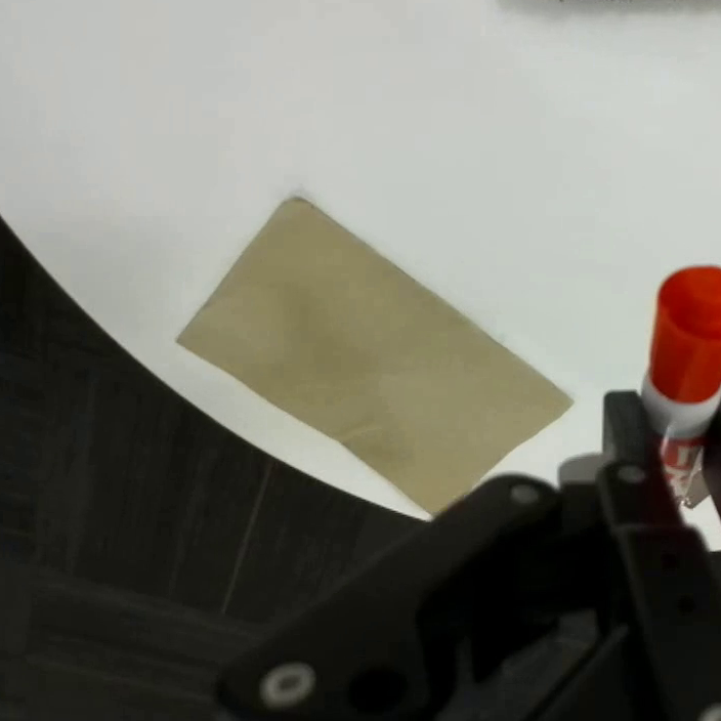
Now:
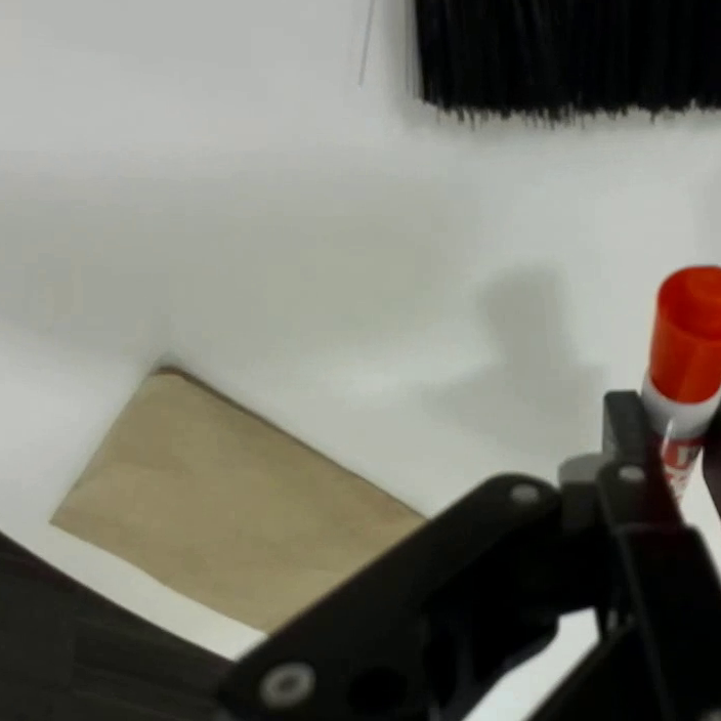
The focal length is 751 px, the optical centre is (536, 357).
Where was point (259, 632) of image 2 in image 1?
[332, 442]
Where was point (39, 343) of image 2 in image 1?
[202, 179]
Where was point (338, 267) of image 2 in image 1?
[441, 116]
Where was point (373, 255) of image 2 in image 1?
[467, 106]
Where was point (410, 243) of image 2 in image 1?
[495, 97]
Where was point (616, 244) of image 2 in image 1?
[636, 98]
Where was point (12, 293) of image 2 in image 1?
[190, 137]
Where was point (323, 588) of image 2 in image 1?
[392, 395]
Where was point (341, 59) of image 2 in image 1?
out of view
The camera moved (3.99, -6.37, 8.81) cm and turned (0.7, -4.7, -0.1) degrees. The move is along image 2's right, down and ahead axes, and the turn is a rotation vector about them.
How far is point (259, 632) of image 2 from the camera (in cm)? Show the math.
In image 1: (332, 442)
Lens distortion: small
Without the rotation = (332, 442) rotated by (-0.7, 4.7, 0.1) degrees = (396, 449)
Disparity in y = 449 - 632 = -183 px
Pixels from centre = 449 - 357 = 92 px
Depth = (focal length · move down - pixels from centre · move ahead) / disparity = (751 · (-6.37) - 92 · 8.81) / (-183) = (-4783.87 - 810.52) / (-183) = -5594.39 / (-183) = 30.6 cm
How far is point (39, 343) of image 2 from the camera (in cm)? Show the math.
In image 1: (202, 179)
Lens distortion: small
Without the rotation = (202, 179) rotated by (-0.7, 4.7, 0.1) degrees = (274, 194)
Disparity in x = 274 - 39 = 235 px
Pixels from centre = 274 - 536 = -262 px
Depth = (focal length · move right - pixels from centre · move ahead) / disparity = (751 · 3.99 - (-262) · 8.81) / 235 = (2996.49 - (-2308.22)) / 235 = 5304.71 / 235 = 22.6 cm
